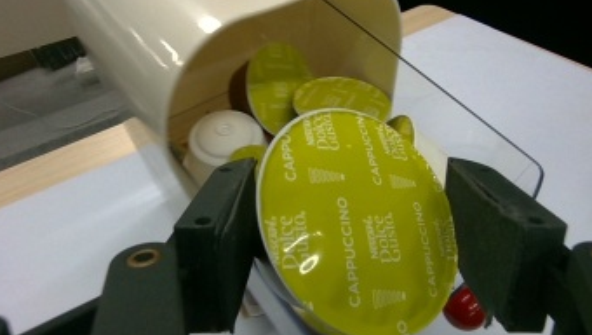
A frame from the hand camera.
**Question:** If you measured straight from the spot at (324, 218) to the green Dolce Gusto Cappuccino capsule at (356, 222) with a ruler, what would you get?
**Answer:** Best guess: 0.008m.

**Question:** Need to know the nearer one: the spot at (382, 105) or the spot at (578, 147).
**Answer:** The nearer one is the spot at (382, 105).

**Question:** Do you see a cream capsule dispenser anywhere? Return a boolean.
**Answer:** true

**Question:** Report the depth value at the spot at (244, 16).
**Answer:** Roughly 0.131m from the viewpoint.

